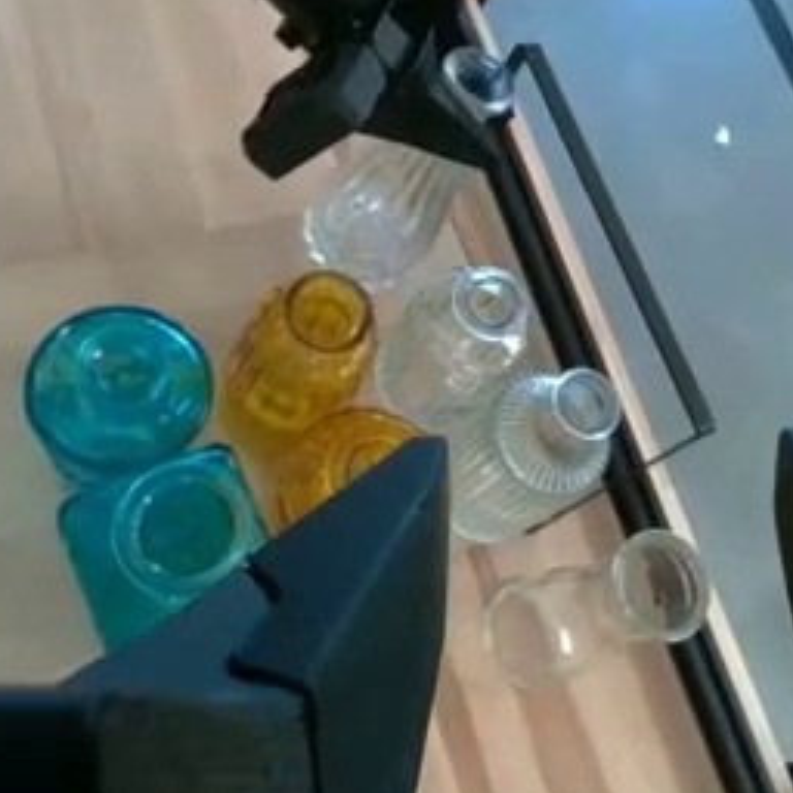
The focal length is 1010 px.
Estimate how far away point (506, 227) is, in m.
0.65
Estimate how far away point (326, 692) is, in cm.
6.1
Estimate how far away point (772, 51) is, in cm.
214.7
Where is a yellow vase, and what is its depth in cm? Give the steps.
Position in the image: (354, 438)
Edges: (279, 492), (387, 415)
Apparent span = √((387 - 279)² + (492 - 415)²) = 133 px
Actual span ≈ 5.4 cm
Distance from the camera = focal length × actual span / apparent span = 1010 × 5.4 / 133 = 41.0 cm
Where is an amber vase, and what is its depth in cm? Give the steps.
Position in the image: (298, 363)
Edges: (247, 334), (351, 400)
Apparent span = √((351 - 247)² + (400 - 334)²) = 123 px
Actual span ≈ 5.1 cm
Distance from the camera = focal length × actual span / apparent span = 1010 × 5.1 / 123 = 41.9 cm
